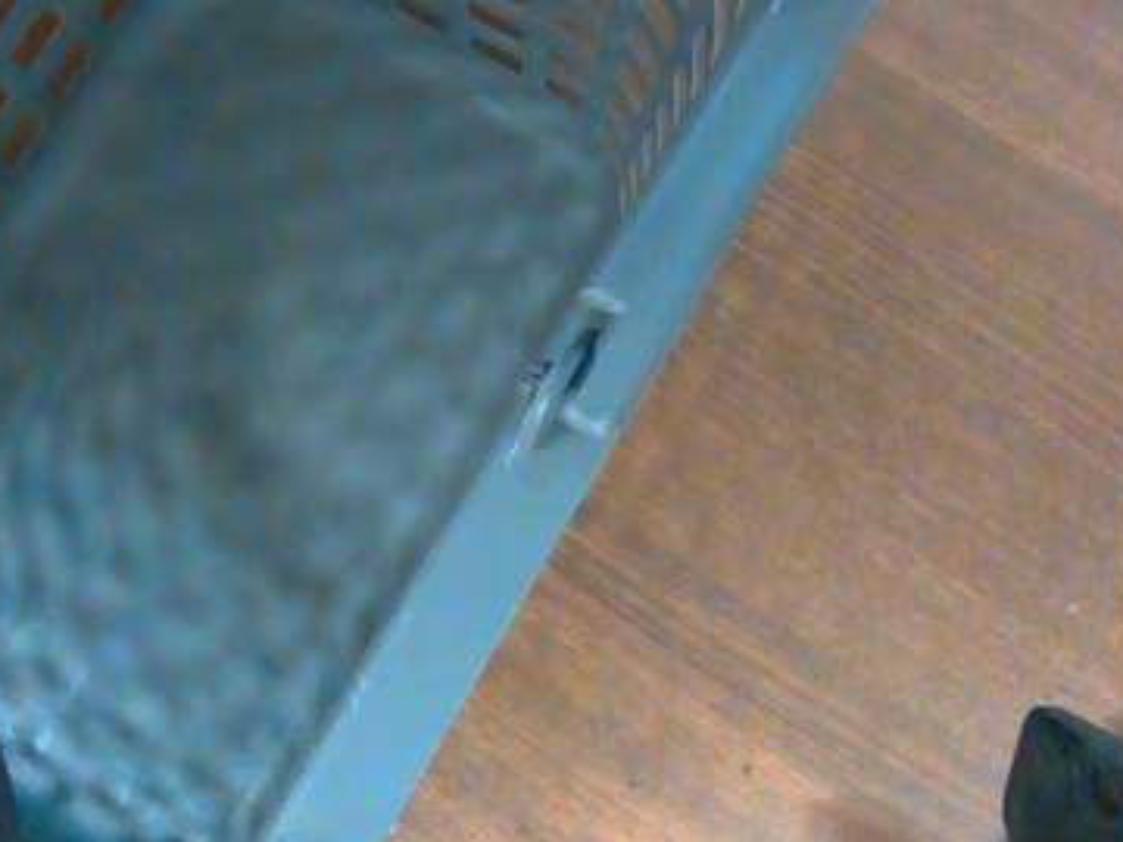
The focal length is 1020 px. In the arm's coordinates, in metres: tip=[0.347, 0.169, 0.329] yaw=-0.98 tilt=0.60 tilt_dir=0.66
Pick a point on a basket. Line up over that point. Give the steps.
Basket: pixel (129, 198)
Going straight down, the gripper lands at: (554, 610)
Gap right in the image ~ -0.179 m
Gap up in the image ~ 0.171 m
Image right, in the arm's axes = (cos(yaw), sin(yaw)) = (cos(-0.98), sin(-0.98)) = (0.557, -0.830)
Image up, in the arm's axes = (-sin(yaw), cos(yaw)) = (0.830, 0.557)
Move = gap right * image right + gap up * image up = -0.179 * (0.557, -0.830) + 0.171 * (0.830, 0.557) = (0.042, 0.244) m
New position = tip + move = (0.347, 0.169) + (0.042, 0.244) = (0.389, 0.413) m
Length of the move = sqrt(0.042**2 + 0.244**2) = 0.248 m
Lined up to begin with (within 0.02 m)? 0.248 >= 0.02, so no
